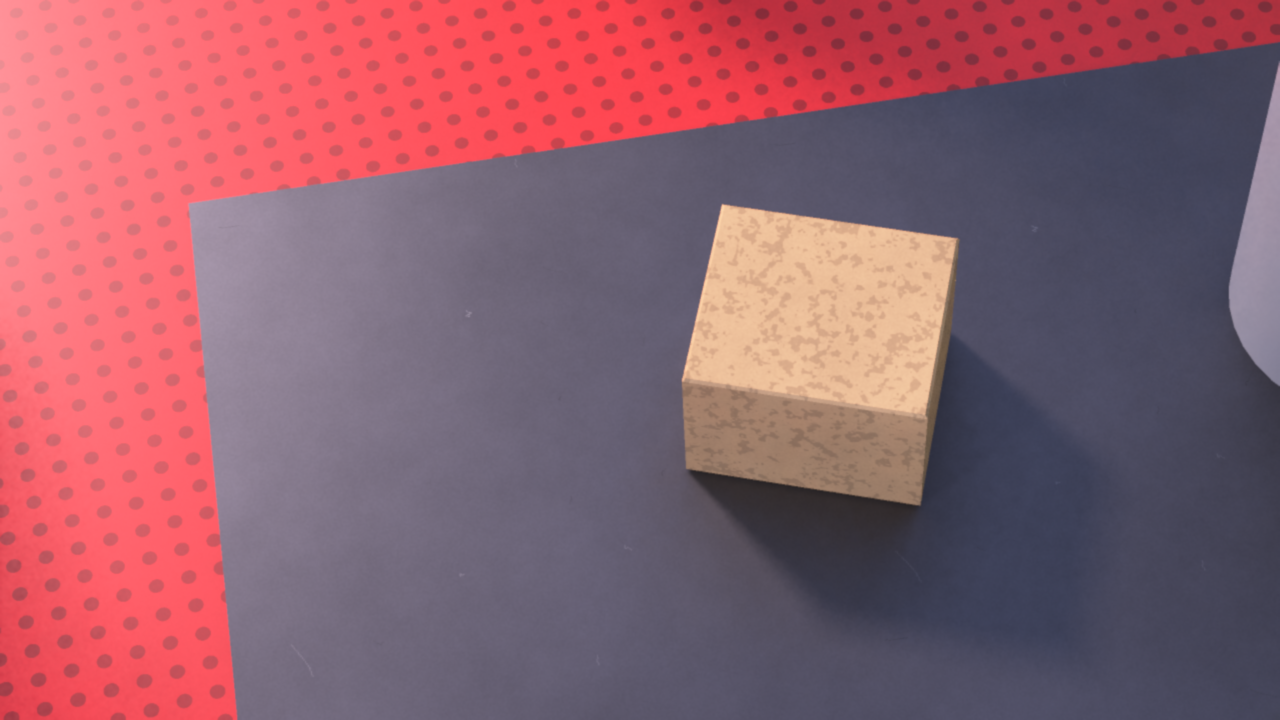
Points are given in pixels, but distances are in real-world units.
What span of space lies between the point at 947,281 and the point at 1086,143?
10.5 centimetres

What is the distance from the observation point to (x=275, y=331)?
0.90m

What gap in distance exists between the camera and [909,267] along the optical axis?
841 millimetres

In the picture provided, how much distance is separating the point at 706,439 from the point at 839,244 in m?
0.07

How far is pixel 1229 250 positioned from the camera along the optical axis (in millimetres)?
898

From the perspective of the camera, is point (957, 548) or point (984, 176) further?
point (984, 176)

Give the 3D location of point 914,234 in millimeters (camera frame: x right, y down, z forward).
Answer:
(75, -34, 847)

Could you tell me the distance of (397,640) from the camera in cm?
84.1

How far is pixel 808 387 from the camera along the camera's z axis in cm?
82.2

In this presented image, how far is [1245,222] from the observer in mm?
859

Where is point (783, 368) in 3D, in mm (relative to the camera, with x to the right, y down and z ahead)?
(38, 2, 825)

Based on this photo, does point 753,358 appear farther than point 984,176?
No

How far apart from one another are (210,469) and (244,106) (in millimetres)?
128

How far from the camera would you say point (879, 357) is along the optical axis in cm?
82.6

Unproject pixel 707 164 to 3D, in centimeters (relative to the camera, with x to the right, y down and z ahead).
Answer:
(2.0, -5.8, 92.1)

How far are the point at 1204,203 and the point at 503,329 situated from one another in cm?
20.9

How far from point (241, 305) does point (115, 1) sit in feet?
0.41

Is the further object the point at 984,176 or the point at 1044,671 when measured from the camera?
the point at 984,176

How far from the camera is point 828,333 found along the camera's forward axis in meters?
0.83

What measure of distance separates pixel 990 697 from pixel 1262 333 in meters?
0.13

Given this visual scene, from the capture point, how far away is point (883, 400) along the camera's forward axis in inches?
32.24
